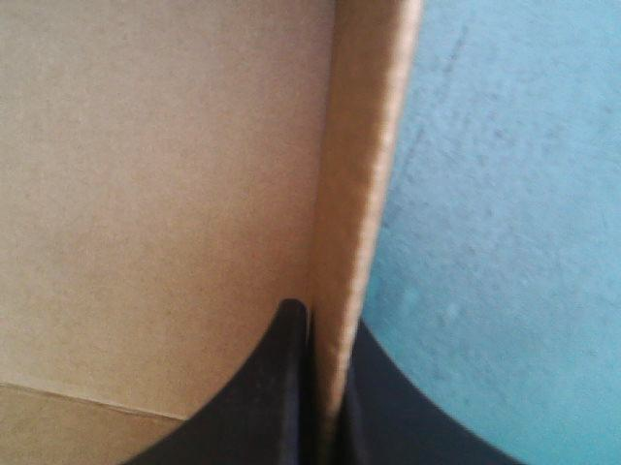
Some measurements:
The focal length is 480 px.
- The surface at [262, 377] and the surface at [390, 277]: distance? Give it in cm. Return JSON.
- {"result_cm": 16.6}
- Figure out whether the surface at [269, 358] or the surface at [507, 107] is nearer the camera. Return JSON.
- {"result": "surface at [269, 358]"}
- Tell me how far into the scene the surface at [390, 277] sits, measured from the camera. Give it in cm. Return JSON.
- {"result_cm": 24.2}
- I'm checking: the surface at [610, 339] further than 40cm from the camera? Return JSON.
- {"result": false}
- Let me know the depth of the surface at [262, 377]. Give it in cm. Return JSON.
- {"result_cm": 8.3}
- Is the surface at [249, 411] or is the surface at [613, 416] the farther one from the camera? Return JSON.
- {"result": "surface at [613, 416]"}
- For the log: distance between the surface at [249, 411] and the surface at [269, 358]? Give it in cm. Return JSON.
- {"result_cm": 1.7}
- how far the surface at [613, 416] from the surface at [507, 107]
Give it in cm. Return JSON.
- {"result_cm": 16.1}
